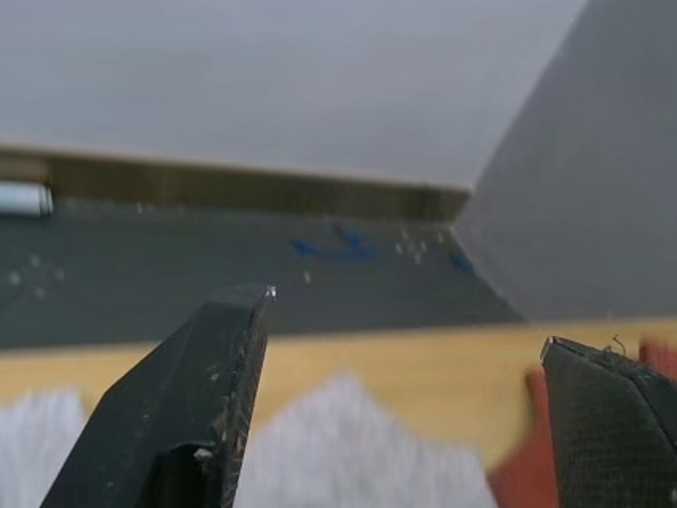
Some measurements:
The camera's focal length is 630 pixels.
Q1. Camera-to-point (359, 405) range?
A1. approximately 11.1 inches

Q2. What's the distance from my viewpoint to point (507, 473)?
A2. approximately 10.4 inches

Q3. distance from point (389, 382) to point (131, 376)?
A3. approximately 9.2 inches

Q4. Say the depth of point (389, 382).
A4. approximately 11.6 inches

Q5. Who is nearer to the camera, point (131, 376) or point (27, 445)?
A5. point (131, 376)

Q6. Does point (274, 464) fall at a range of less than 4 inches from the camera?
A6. no

